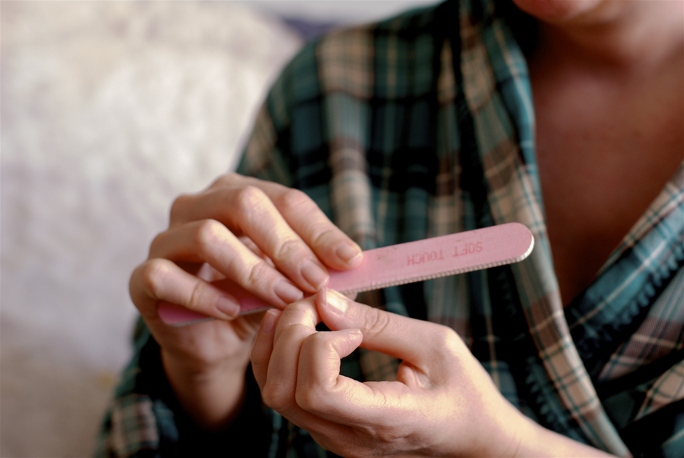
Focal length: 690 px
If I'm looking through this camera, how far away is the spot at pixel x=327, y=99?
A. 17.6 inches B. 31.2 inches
A

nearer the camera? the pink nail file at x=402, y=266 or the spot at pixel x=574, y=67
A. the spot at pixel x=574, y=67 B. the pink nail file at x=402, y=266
B

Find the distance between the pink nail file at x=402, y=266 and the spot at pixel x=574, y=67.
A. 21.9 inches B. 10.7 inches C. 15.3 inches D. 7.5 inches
D

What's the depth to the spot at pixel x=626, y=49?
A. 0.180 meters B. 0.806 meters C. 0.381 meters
C

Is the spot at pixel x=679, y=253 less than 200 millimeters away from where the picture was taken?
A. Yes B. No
B

